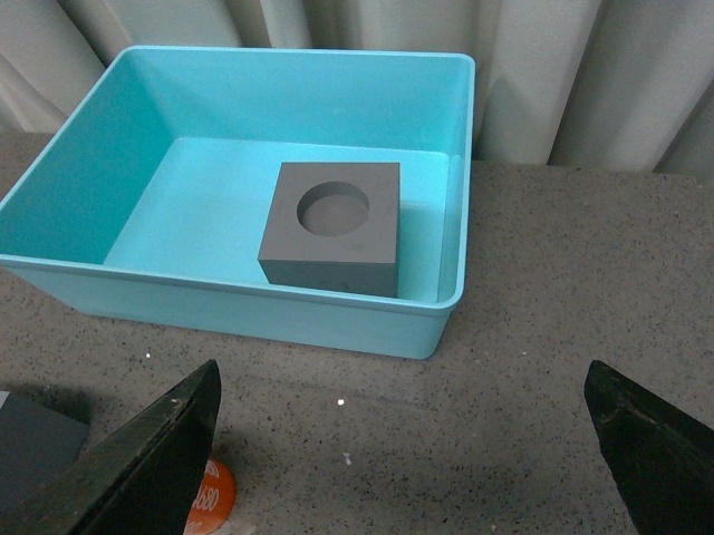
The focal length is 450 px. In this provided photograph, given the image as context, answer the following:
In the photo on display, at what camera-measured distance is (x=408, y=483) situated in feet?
0.924

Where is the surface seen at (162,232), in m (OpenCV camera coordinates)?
(-0.182, -0.038, 0.411)

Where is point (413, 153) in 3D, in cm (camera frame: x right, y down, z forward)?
(5.5, -11.9, 44.2)

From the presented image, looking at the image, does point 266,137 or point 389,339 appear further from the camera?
point 266,137

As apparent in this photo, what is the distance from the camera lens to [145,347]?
1.147 feet

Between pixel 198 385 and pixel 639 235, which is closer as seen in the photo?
pixel 198 385

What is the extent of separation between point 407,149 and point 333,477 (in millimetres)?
307

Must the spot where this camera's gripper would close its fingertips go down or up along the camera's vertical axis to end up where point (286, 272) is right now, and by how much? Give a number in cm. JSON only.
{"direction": "up", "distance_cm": 2.3}

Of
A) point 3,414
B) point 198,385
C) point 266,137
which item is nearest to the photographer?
point 198,385

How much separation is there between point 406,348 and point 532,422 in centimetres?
9.7

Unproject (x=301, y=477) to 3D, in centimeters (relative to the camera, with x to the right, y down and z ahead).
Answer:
(-3.7, 13.4, 28.9)

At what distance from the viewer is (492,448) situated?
28.9 cm

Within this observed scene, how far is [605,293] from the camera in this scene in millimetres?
344

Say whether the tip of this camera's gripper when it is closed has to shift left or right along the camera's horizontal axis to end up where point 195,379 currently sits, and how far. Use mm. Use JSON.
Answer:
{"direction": "left", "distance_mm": 40}

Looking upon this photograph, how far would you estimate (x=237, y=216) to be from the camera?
41.3cm

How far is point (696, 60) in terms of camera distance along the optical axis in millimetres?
330

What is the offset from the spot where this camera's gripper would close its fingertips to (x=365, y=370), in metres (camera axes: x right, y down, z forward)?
(-0.003, 0.049, 0.224)

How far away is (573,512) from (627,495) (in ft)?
0.721

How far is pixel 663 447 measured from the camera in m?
0.077

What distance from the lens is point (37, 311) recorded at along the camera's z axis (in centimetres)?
37.6

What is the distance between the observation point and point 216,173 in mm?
447

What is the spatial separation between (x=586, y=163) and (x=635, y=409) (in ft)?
1.412

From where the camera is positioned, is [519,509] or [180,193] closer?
[519,509]

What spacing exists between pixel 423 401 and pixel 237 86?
1.074 ft

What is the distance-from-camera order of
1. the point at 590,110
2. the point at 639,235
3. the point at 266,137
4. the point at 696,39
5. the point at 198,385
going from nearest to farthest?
the point at 198,385 < the point at 696,39 < the point at 639,235 < the point at 590,110 < the point at 266,137

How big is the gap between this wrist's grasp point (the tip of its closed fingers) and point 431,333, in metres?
0.179

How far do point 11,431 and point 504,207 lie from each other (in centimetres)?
39.7
